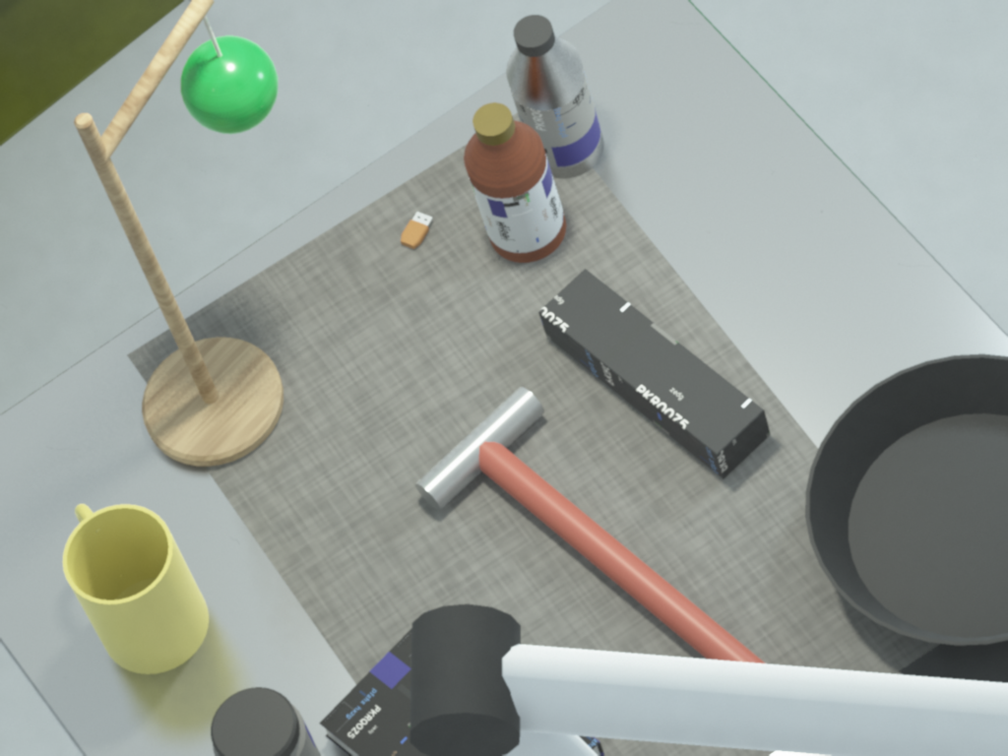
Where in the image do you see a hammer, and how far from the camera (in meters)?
(570, 523), 3.229 meters

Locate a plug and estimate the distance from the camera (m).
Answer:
(415, 230), 3.406 m

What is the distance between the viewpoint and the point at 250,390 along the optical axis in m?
3.35

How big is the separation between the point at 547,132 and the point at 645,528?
32.9 cm

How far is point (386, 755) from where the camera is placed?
316.1 cm

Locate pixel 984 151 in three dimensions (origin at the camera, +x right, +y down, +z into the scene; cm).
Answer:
(46.9, -22.1, 427.4)

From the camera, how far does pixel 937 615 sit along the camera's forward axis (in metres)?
3.16

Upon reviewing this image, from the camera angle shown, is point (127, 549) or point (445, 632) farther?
point (127, 549)

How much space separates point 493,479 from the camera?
327.2 centimetres

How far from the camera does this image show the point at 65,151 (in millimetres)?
4470

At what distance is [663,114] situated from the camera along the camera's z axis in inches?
135.07

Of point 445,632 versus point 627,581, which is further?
point 627,581

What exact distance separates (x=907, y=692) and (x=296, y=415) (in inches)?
35.13

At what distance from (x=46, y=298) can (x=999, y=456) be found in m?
1.43

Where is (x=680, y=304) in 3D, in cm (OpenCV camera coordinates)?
(13.5, -5.6, 333.8)

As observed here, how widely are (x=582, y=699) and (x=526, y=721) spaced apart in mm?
36

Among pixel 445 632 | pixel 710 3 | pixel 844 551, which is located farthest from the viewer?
pixel 710 3

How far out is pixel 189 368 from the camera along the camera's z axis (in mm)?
3309

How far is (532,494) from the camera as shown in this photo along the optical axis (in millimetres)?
3248
